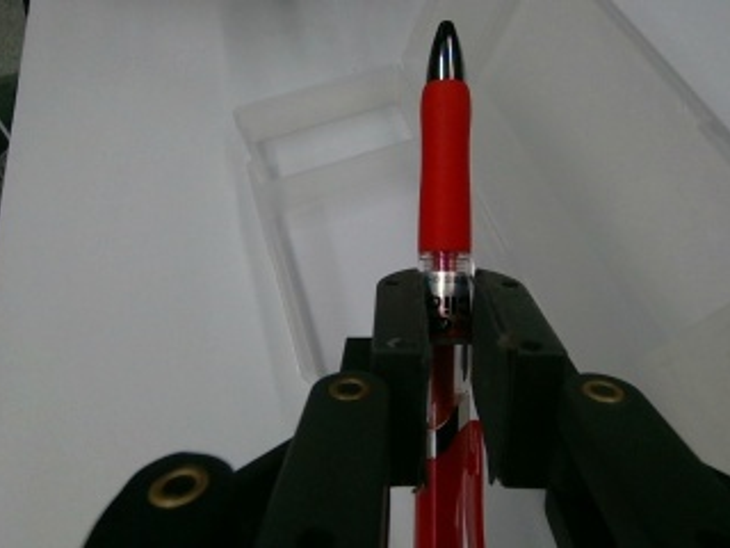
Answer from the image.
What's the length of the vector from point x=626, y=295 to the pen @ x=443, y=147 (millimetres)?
111 millimetres.
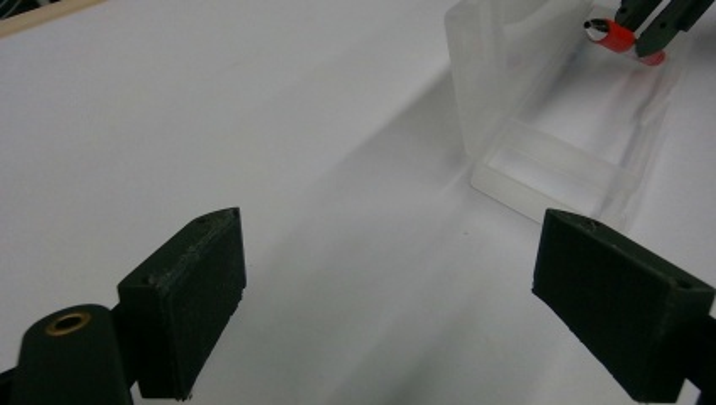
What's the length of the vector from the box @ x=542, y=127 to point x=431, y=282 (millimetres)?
135 millimetres.
